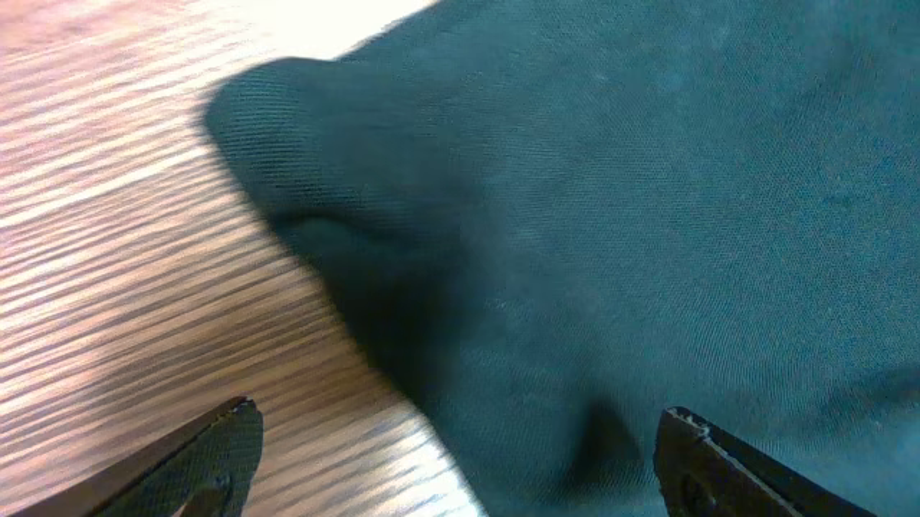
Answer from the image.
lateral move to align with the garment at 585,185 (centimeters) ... right: 3.6
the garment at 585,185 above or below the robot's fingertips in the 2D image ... above
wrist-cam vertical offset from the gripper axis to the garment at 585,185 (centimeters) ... up: 3.3
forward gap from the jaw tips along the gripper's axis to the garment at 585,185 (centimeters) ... 5.8
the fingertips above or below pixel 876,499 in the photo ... above
